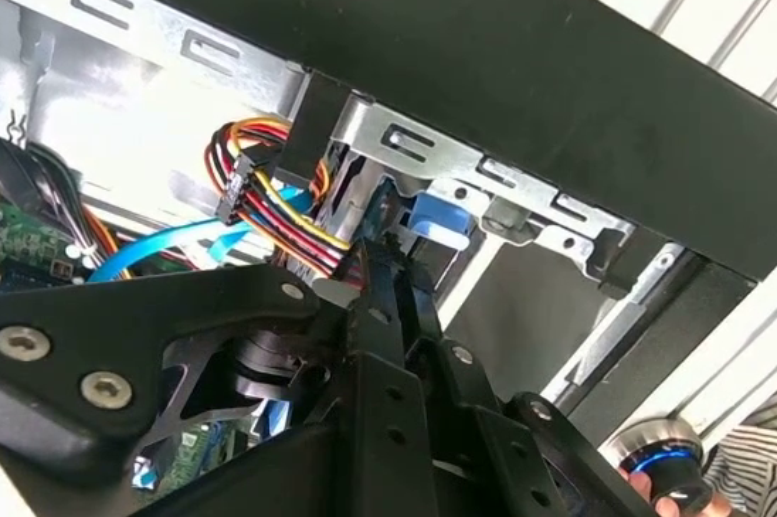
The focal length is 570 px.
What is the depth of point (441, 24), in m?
0.111
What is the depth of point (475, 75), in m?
0.116
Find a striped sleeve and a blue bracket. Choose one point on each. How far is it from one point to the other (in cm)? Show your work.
Striped sleeve: at (760, 473), depth ≈ 68.6 cm
Blue bracket: at (434, 217), depth ≈ 15.0 cm
Offset in the image plane ≈ 53.7 cm
Depth offset = 68.6 - 15.0 = 53.6 cm
Straight-line distance = √(offset in the image plane² + depth offset²) = √(53.7² + 53.6²) = 75.9 cm
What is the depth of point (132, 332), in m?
0.081
